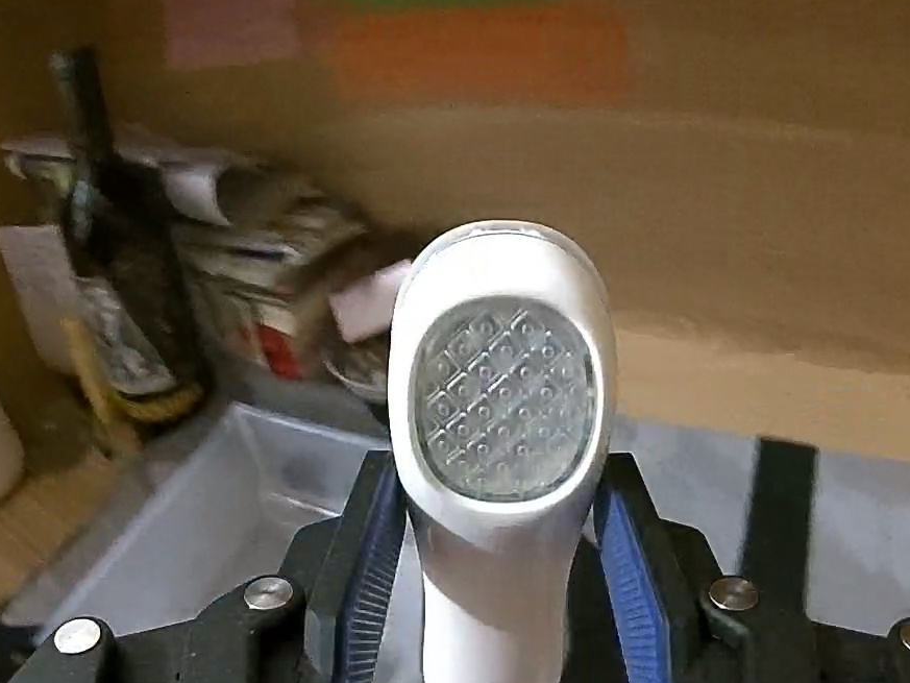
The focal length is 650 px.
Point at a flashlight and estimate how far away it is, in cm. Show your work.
Pixel: (501, 337)
Opposite edges: (407, 494), (593, 494)
Size in pixels = 593 - 407 = 186 px
Actual size ≈ 3.1 cm
Distance from the camera = focal length × actual size / size in pixels = 650 × 3.1 / 186 = 10.8 cm
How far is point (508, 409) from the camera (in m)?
0.104
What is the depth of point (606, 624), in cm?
29.6
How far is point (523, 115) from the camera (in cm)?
40.2
